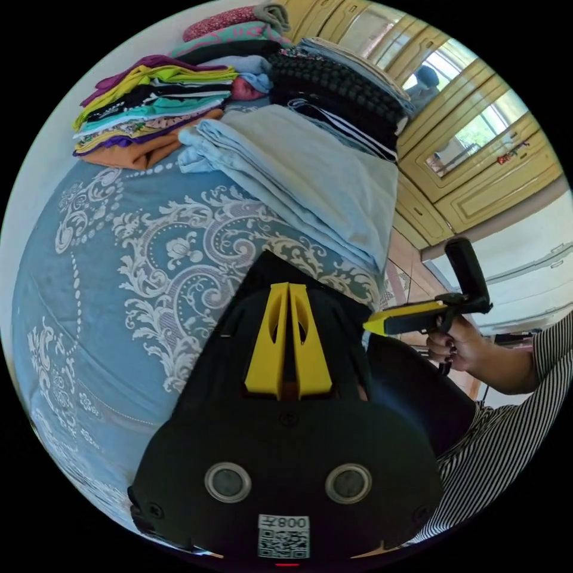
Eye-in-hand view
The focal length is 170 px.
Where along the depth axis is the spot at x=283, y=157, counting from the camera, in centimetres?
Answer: 31.0 cm
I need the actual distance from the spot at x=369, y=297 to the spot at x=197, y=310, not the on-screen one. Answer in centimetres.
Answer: 35.3 cm
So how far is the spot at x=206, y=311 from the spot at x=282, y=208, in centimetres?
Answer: 24.9 cm
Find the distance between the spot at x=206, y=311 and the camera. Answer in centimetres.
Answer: 26.2 cm
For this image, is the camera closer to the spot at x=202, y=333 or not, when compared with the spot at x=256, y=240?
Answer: yep
